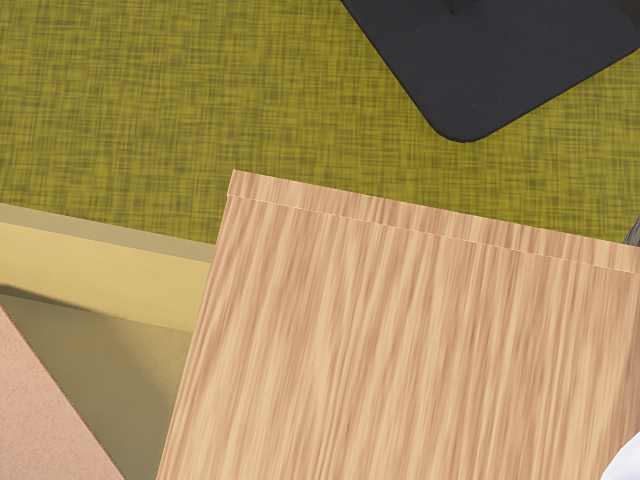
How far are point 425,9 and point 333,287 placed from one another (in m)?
0.42

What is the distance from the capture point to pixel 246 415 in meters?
0.44

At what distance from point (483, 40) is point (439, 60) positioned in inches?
1.30

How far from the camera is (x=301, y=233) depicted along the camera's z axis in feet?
1.54

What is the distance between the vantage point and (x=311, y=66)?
83.8 centimetres

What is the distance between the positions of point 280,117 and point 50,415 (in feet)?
1.04

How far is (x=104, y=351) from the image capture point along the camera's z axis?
602 millimetres

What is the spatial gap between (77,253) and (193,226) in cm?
27.0

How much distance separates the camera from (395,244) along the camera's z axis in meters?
0.47

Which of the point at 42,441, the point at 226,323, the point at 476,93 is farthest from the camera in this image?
the point at 476,93

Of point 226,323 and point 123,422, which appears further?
point 123,422

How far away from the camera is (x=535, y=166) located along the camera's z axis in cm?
81.2

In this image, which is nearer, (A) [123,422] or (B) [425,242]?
(B) [425,242]

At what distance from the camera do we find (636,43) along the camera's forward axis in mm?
833

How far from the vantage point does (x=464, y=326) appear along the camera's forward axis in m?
0.46

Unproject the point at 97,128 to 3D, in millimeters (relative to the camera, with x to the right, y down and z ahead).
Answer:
(-144, -72, 822)

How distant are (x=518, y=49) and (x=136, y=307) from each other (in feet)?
1.19

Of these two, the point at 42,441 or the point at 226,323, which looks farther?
the point at 42,441

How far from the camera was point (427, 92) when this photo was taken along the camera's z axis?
32.28 inches

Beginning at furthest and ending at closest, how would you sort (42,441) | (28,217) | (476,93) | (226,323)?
(476,93)
(42,441)
(28,217)
(226,323)

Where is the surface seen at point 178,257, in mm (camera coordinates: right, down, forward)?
(-56, 7, 506)

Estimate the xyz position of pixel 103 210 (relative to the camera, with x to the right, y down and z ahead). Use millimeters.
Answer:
(-137, -19, 801)

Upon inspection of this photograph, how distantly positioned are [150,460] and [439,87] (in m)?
0.35
